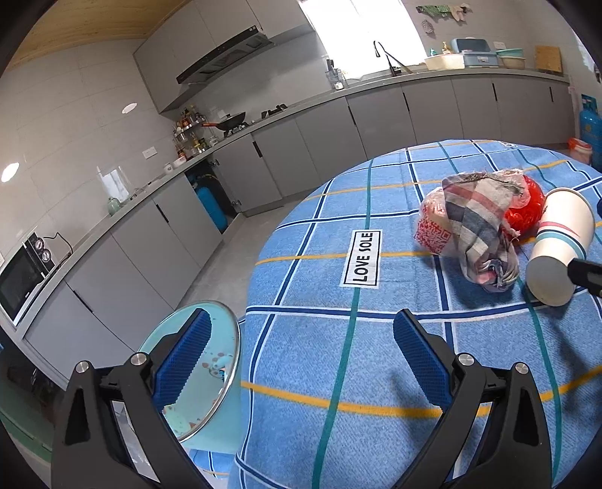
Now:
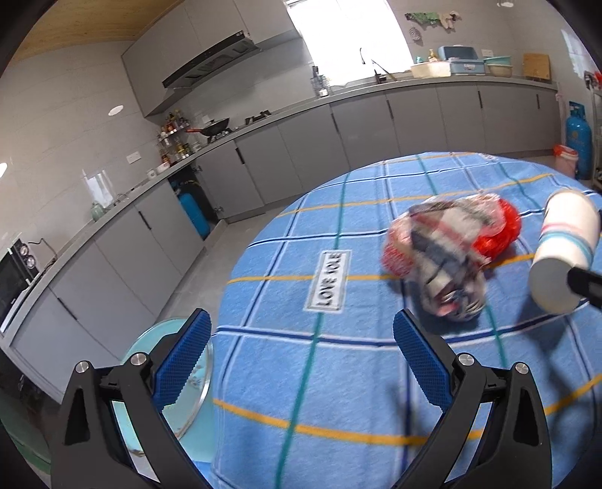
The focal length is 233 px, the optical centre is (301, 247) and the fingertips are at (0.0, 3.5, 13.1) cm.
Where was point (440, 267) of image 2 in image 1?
[477, 235]
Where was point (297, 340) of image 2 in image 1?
[334, 316]
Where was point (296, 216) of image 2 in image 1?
[323, 199]
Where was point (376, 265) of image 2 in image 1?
[408, 243]
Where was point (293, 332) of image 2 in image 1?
[330, 308]
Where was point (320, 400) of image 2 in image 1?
[362, 376]
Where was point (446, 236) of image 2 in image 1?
[481, 204]
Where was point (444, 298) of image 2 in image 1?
[482, 266]
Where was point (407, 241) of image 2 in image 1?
[442, 213]
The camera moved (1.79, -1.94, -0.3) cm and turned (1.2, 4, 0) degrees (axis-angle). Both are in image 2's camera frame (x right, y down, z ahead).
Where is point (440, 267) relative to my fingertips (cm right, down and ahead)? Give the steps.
Same point in image 1: (477, 235)
Lens distortion: too large to triangulate
Depth ≈ 14.2 cm
Right of the camera ≈ 9.8 cm
Down from the camera ≈ 1.4 cm
From the fingertips = (right, down, depth) - fingertips = (9.8, 1.4, 14.2) - (0.0, 3.5, 13.1) = (9.8, -2.1, 1.1) cm
Between the fingers? no
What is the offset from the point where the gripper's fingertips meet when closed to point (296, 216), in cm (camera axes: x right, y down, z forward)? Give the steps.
Same point in image 1: (323, 199)
Lens distortion: small
Corrected for the turn = (323, 199) rotated by (-1.2, -4, 0) degrees = (307, 204)
Disparity in y = 204 - 216 = -12 px
Pixels from centre = 204 - 247 = -43 px
Depth = (focal length × move down - pixels from centre × move ahead) / disparity = (233 × (-1.94) - (-43) × (-0.3)) / (-12) = (-452.02 - 12.9) / (-12) = -464.92 / (-12) = 38.7 cm
Right of the camera = (x - centre x) × depth / focal length = (296 - 301) × 38.7 / 233 = -0.8 cm
Down from the camera = (y - centre y) × depth / focal length = (216 - 247) × 38.7 / 233 = -5.1 cm
From the fingertips = (right, down, depth) - fingertips = (-0.8, -5.1, 38.7) - (0.0, 3.5, 13.1) = (-0.8, -8.6, 25.6) cm
Between the fingers? no
